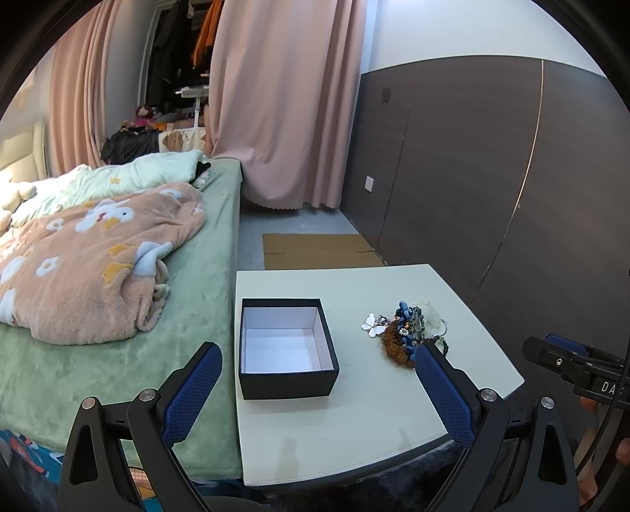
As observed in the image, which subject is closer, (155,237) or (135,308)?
(135,308)

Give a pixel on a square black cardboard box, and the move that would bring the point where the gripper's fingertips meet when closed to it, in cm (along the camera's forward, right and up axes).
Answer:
[288,349], offset (18.8, -3.8, -6.8)

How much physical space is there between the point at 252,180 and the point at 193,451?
5.203 ft

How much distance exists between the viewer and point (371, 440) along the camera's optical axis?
0.725 feet

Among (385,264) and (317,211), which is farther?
(317,211)

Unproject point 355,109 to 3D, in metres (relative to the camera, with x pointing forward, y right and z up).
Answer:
(1.530, 0.296, 1.253)

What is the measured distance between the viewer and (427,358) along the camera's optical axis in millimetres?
93

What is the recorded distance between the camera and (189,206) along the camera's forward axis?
61.4cm

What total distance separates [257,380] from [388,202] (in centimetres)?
127.2

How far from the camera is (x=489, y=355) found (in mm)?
328

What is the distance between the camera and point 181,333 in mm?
305

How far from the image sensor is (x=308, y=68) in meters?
1.18

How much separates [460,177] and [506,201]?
244 mm

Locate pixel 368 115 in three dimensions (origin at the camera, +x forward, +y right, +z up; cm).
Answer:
(137.4, 35.3, 107.5)

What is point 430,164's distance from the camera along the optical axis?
0.93 meters

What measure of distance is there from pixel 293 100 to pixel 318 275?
4.742 ft

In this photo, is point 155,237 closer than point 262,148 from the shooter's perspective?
Yes

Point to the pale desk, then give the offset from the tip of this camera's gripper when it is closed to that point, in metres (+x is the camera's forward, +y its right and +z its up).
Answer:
[354,433], offset (0.097, 0.043, -0.145)

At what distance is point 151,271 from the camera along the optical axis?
344 mm
